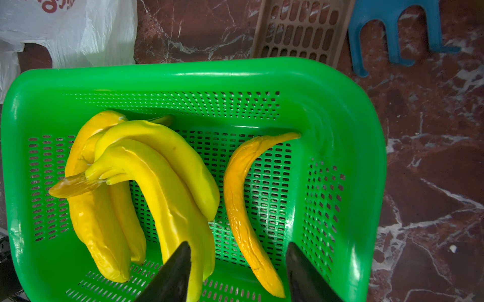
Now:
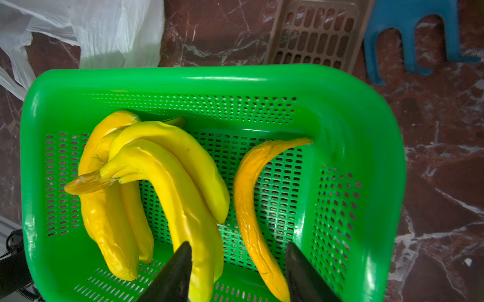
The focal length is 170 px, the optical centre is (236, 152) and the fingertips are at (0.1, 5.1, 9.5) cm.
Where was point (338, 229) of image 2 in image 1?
[325, 221]
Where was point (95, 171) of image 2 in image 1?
[80, 173]
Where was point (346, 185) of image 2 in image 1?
[332, 178]
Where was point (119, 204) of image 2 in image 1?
[108, 206]
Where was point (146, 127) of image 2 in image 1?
[131, 127]
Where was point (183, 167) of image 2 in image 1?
[170, 166]
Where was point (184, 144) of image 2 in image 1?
[170, 143]
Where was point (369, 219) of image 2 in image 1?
[352, 210]
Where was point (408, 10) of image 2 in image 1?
[391, 2]
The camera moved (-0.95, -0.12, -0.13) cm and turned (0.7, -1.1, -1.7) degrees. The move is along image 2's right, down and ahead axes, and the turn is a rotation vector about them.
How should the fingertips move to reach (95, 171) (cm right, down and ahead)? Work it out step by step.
Same point in image 1: (80, 173)
Lens distortion: small
Corrected for the turn = (80, 173) rotated by (-0.7, 1.1, 1.7) degrees = (85, 170)
Parallax in x = 85 − 95 = -10 px
Pixels from centre = 85 − 236 = -151 px
Depth = (focal length × move right − pixels from centre × move ahead) / parallax = (170 × (-0.95) − (-151) × (-0.13)) / (-10) = (-161.5 − 19.63) / (-10) = -181.13 / (-10) = 18.1 cm
Right of the camera = (x − centre x) × depth / focal length = (95 − 236) × 18.1 / 170 = -15.0 cm
Down from the camera = (y − centre y) × depth / focal length = (171 − 152) × 18.1 / 170 = 2.0 cm
From the fingertips = (right, down, depth) − fingertips = (-15.0, 2.0, 18.1) − (0.1, 5.1, 9.5) = (-15.1, -3.1, 8.6) cm
Would the fingertips close on that exact spot? no
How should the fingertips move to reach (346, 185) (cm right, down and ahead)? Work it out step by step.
Same point in image 1: (332, 178)
Lens distortion: small, but non-square pixels can throw off triangulation
Depth ≈ 13.5 cm
Right of the camera = (x − centre x) × depth / focal length = (346 − 236) × 13.5 / 170 = 8.7 cm
Down from the camera = (y − centre y) × depth / focal length = (185 − 152) × 13.5 / 170 = 2.6 cm
From the fingertips = (right, down, depth) − fingertips = (8.7, 2.6, 13.5) − (0.1, 5.1, 9.5) = (8.6, -2.5, 4.0) cm
Would the fingertips close on that exact spot? no
